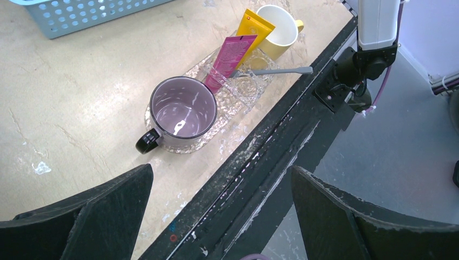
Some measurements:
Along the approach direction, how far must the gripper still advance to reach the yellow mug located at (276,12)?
13.6 inches
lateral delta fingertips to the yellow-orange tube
1.5 inches right
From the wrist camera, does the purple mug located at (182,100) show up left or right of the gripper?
Left
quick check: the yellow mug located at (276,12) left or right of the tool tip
Right
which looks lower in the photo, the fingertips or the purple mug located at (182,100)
The fingertips
